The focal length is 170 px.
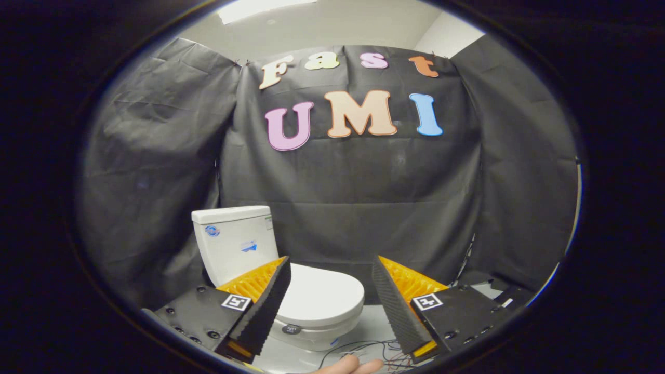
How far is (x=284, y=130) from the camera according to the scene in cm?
85.6

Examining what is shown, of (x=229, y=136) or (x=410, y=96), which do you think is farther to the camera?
(x=229, y=136)

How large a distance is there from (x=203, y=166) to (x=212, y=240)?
570 millimetres

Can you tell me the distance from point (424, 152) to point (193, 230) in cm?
126.6

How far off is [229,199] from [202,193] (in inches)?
7.00

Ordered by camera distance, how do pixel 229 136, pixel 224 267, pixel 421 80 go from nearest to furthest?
pixel 224 267 < pixel 421 80 < pixel 229 136

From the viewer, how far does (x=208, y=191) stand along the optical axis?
30.85 inches

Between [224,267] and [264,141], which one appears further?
[264,141]

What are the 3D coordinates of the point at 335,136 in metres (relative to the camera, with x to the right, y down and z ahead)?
(-0.004, -0.325, 0.804)

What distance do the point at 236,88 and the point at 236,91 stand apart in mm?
36

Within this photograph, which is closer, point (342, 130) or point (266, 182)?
point (342, 130)

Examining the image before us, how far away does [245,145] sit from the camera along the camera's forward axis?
0.902 metres

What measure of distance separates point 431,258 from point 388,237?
0.979 feet

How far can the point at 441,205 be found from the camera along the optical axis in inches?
30.14

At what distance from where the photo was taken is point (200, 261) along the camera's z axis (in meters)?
0.544

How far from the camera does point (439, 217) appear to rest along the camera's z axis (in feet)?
2.511

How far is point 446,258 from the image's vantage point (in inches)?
29.39

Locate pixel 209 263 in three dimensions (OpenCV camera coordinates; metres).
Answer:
(-0.465, 0.293, 0.442)

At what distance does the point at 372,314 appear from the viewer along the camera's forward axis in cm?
65.1

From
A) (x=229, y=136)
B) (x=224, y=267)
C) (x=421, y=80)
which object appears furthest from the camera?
(x=229, y=136)

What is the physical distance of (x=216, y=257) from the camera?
451 mm

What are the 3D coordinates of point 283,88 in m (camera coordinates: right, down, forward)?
(-0.331, -0.762, 0.834)

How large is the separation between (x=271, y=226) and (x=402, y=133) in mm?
803
